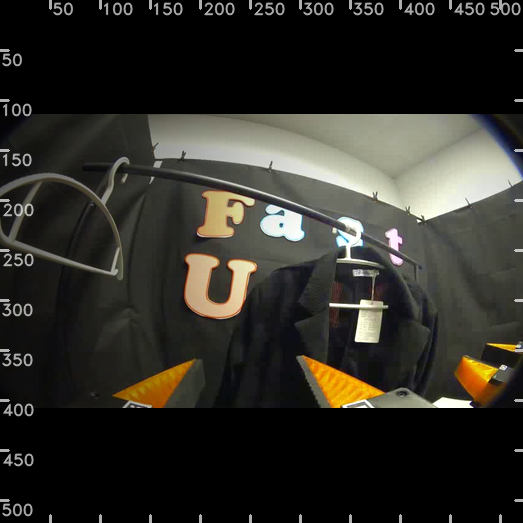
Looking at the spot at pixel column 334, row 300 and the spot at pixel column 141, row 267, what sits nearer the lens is the spot at pixel column 334, row 300.
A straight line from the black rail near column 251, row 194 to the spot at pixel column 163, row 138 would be 1813 mm long.
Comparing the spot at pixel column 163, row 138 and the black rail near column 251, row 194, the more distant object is the spot at pixel column 163, row 138.
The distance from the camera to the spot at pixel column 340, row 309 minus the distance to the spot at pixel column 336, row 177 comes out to -1452 mm.
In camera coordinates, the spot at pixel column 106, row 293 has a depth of 642 mm.
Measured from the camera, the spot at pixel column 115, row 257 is 321 mm away.
